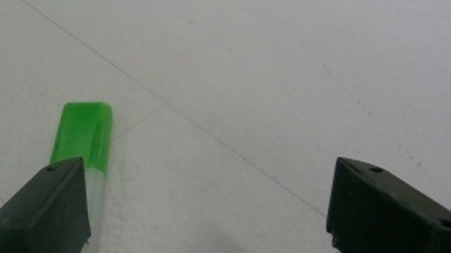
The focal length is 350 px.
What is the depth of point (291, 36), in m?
0.224
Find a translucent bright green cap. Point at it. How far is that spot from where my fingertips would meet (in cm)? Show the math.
Where the fingertips would meet: at (204, 180), depth ≈ 11.2 cm
Translucent bright green cap: at (83, 132), depth ≈ 15.8 cm
Ahead = object depth - fingertip depth = 15.8 - 11.2 = 4.6 cm
Right of the fingertips ≈ -5.1 cm
Down from the fingertips ≈ -1.9 cm
Straight-line distance = √(ahead² + right² + down²) = √(4.6² + (-5.1)² + (-1.9)²) = 7.1 cm
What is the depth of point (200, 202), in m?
0.154
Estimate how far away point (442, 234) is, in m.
0.064
